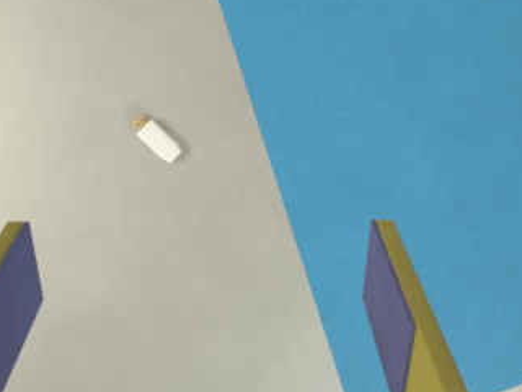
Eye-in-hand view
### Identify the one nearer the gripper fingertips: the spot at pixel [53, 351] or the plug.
The plug

